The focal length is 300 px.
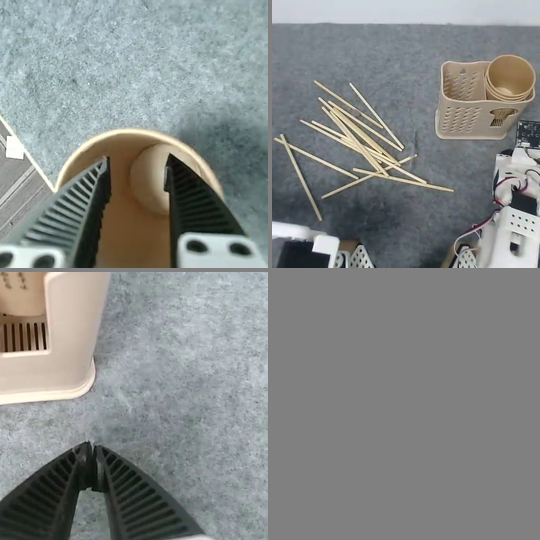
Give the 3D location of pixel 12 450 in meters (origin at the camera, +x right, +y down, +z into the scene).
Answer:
(-0.069, 0.025, 0.163)

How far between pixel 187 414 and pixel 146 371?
3.8 cm

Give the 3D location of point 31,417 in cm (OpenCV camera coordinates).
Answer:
(-6.1, 0.7, 17.1)

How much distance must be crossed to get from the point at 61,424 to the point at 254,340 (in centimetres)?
14.8

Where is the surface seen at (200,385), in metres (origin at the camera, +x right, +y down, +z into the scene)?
(0.043, -0.013, 0.199)

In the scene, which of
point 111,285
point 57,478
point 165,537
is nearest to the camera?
point 165,537

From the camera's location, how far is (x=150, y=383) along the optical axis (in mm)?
193

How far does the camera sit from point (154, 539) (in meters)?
0.082

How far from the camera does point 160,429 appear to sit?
0.604 feet

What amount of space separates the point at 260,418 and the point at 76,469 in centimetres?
13.4

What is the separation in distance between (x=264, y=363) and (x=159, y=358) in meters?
0.074

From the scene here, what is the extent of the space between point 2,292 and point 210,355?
0.147 metres

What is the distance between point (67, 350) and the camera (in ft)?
0.435

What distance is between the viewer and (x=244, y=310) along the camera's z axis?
0.227 m

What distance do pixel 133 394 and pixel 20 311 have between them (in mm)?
95

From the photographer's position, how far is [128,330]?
0.203m

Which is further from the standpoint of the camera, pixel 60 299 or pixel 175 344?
pixel 175 344

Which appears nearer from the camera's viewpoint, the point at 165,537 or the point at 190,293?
the point at 165,537

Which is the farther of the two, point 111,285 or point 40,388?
point 111,285

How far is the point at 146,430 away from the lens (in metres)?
0.182

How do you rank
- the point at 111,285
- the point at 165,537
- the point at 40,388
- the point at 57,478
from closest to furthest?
the point at 165,537
the point at 57,478
the point at 40,388
the point at 111,285

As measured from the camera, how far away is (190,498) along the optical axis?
17.4 centimetres

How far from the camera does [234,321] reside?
0.222 meters
